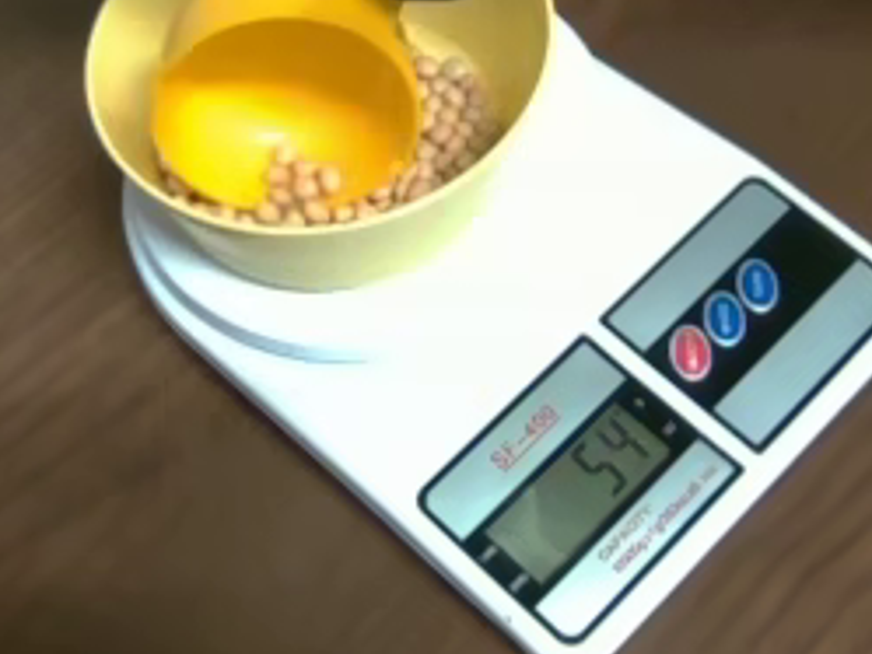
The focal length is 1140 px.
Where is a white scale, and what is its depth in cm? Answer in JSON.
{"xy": [558, 396], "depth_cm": 30.3}
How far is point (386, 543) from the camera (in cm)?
31.2
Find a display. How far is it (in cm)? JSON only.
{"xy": [611, 459], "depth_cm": 29.7}
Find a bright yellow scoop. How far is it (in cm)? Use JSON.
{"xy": [285, 71], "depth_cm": 26.0}
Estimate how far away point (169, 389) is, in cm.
34.2
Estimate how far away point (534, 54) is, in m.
0.287
